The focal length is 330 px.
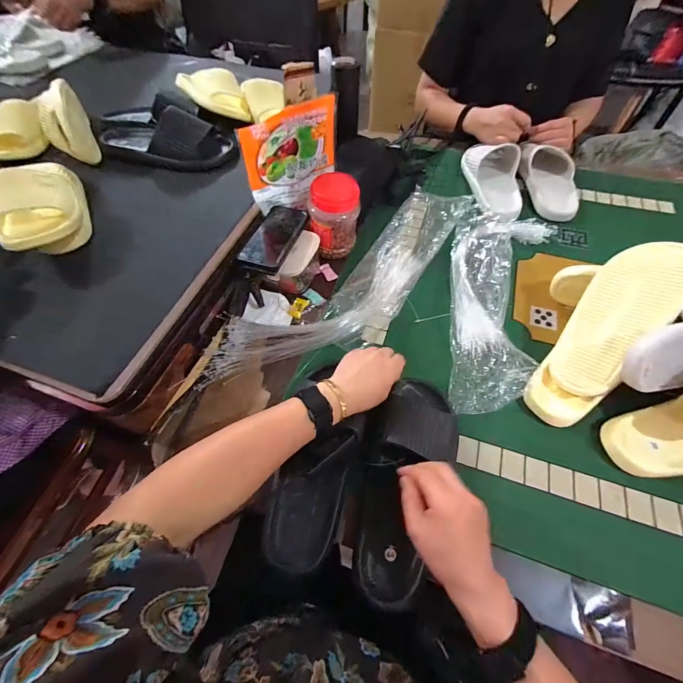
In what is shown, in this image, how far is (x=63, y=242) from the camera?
0.52 m

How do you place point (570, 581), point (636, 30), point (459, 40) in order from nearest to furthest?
1. point (570, 581)
2. point (459, 40)
3. point (636, 30)

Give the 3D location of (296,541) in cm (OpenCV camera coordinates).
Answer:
(-5.4, 24.1, 39.9)

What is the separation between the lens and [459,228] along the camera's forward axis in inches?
26.89

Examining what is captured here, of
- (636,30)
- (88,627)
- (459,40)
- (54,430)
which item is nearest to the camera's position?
(88,627)

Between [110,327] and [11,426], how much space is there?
28.5 centimetres

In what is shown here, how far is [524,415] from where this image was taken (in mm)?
490

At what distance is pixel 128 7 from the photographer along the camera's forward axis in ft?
3.18

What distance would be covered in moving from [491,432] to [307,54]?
137.8 centimetres

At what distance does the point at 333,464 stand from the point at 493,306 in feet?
1.17

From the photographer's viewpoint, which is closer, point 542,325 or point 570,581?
point 570,581

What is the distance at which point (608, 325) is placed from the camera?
0.47 m

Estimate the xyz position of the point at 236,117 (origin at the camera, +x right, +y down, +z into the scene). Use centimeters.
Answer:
(-23.1, -49.2, 72.8)

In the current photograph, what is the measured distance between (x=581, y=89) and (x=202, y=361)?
3.765 feet

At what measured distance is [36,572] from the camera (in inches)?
8.87

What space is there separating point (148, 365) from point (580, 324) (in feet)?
2.04

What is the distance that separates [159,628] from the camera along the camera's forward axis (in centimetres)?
22.6

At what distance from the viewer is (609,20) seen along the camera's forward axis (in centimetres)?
77.5

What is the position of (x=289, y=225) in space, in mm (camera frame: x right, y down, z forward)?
(-109, -243, 695)

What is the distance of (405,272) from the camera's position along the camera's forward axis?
24.24 inches

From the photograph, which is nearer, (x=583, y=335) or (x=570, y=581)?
(x=570, y=581)

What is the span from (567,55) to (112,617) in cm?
125.5

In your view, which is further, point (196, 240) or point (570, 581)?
point (196, 240)
